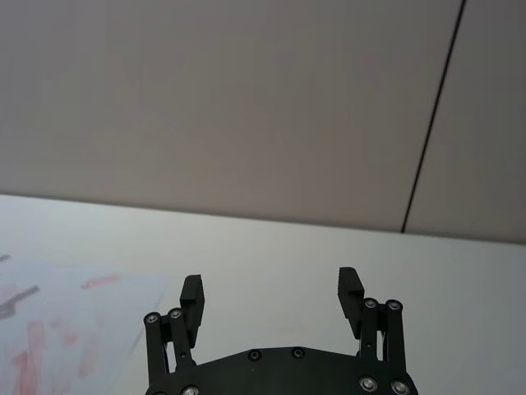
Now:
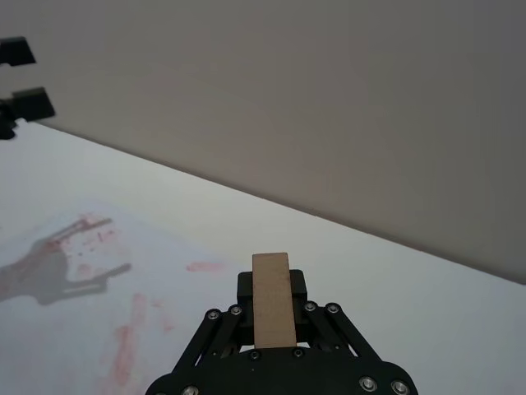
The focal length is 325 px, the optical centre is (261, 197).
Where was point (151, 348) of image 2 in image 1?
[56, 362]
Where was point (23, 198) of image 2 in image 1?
out of view
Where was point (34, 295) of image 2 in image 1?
out of view
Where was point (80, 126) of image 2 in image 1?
out of view
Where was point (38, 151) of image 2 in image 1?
out of view
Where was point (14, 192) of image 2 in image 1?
out of view
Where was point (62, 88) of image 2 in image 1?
out of view
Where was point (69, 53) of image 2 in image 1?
out of view
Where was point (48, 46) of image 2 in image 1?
out of view
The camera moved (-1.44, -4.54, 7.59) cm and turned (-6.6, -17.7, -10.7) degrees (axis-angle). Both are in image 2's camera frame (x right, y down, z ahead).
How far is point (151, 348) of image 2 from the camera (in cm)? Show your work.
In image 1: (56, 362)
Lens distortion: small
Corrected for the turn = (56, 362) rotated by (6.6, 17.7, 10.7) degrees = (163, 274)
Disparity in y = 274 - 348 = -74 px
Pixels from centre = 274 - 197 = 77 px
Depth = (focal length * move down - pixels from centre * move ahead) / disparity = (325 * (-4.54) - 77 * 7.59) / (-74) = (-1475.5 - 584.43) / (-74) = -2059.93 / (-74) = 27.8 cm
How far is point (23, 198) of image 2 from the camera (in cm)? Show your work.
In image 1: out of view, so can't triangulate
Estimated depth ~ 43.8 cm
